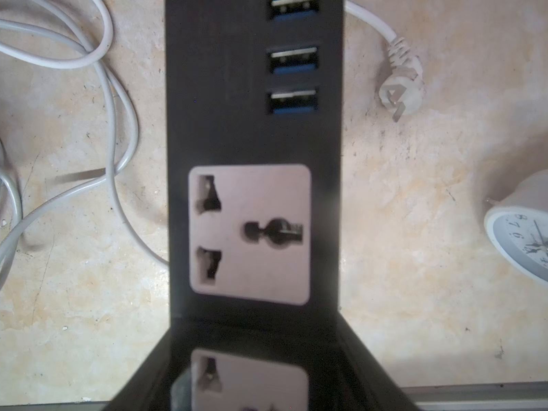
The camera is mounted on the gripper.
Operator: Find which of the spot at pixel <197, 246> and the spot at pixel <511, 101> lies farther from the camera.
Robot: The spot at pixel <511, 101>, it's more distant.
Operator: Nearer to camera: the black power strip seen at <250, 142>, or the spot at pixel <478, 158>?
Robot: Closer: the black power strip seen at <250, 142>
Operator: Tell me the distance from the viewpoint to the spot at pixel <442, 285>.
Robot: Depth: 257 millimetres.
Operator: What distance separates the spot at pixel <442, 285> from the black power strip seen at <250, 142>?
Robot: ~282 millimetres
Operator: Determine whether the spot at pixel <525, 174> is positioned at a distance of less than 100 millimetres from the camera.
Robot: No.
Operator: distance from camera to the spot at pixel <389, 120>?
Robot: Close to 228 millimetres.
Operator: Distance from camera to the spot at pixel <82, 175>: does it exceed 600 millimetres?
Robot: No.
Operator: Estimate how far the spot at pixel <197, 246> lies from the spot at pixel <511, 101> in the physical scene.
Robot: approx 298 millimetres
